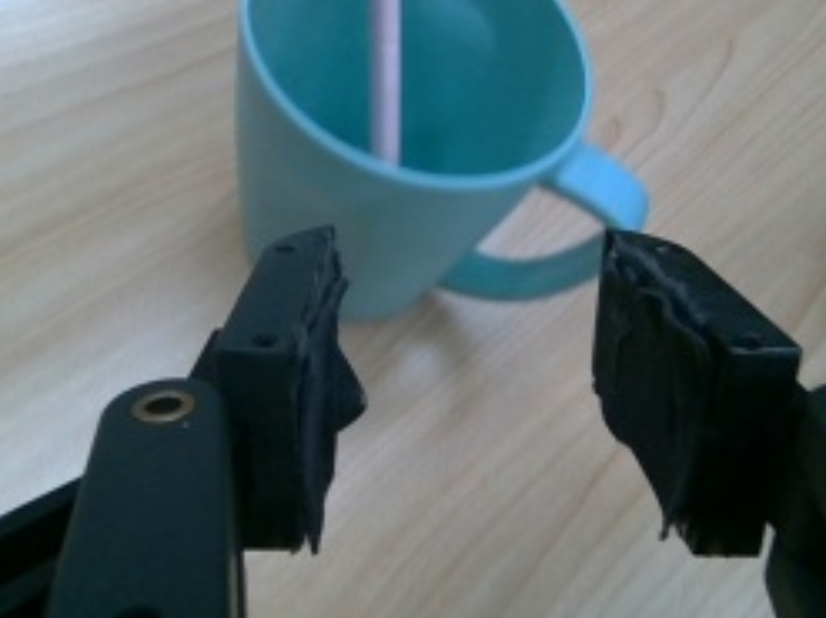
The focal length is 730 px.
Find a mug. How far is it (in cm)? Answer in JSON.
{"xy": [493, 51], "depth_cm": 21.4}
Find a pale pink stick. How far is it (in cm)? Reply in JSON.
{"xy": [386, 28], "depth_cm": 18.2}
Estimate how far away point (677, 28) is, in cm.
36.0
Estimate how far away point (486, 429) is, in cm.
24.3
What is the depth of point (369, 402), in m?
0.24
